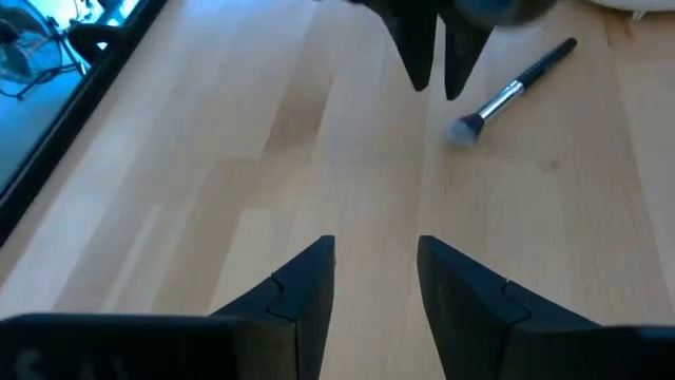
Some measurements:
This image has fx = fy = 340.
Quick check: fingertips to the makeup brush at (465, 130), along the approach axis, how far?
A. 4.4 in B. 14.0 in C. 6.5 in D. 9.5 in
C
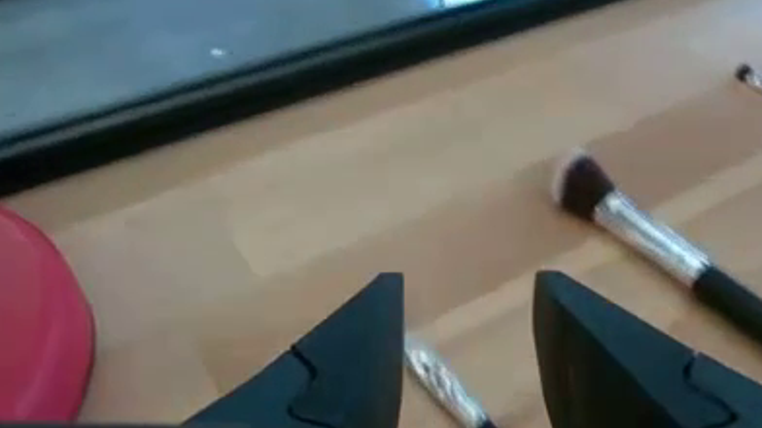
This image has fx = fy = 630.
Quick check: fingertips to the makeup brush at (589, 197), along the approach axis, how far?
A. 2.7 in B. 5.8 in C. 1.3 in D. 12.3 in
B
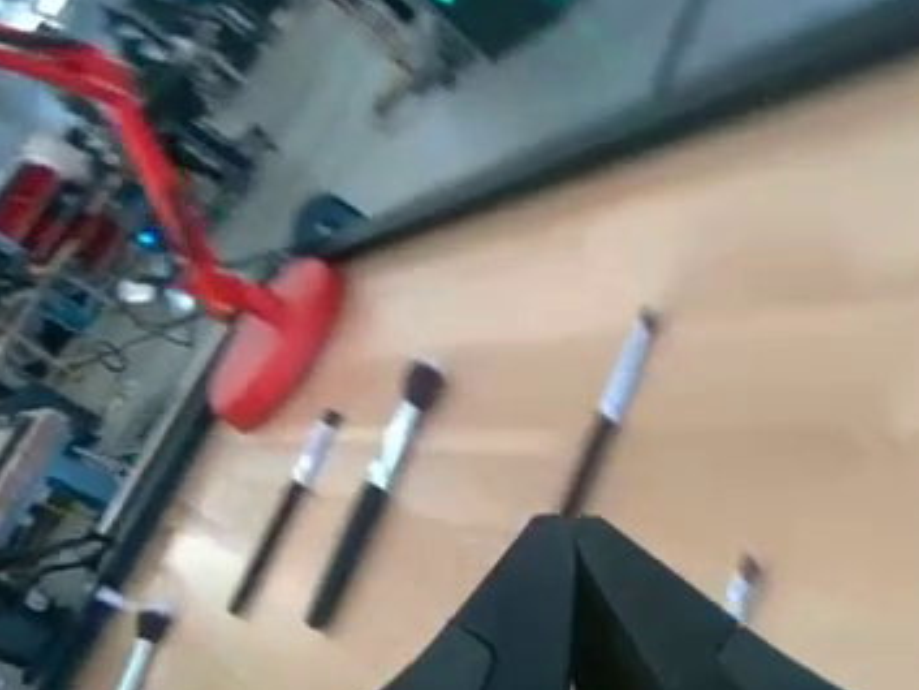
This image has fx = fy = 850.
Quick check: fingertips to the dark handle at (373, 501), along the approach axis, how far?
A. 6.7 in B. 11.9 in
B
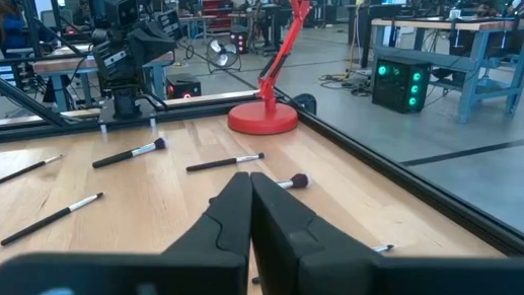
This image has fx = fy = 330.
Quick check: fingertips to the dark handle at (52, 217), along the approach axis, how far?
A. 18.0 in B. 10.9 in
B
